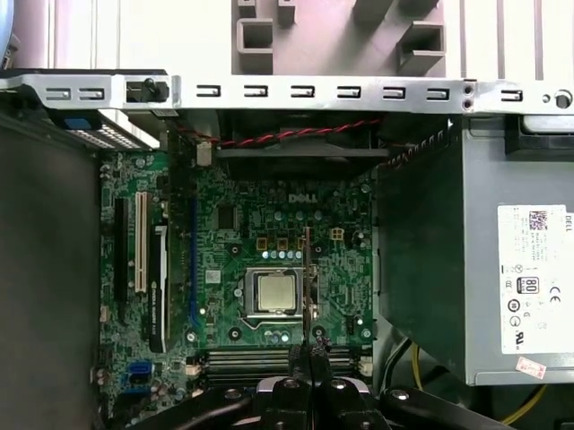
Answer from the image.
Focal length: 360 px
Q: closer to camera: point [291, 42] or point [566, 222]?
A: point [566, 222]
Q: From the camera's point of view, which is nearer: point [483, 339] or point [302, 405]?
A: point [302, 405]
Q: quick check: point [489, 357] or point [413, 62] closer to cam?
A: point [489, 357]
Q: How far does the camera sit from point [122, 81] (centimetres)? Leave out the unit.
A: 16.5
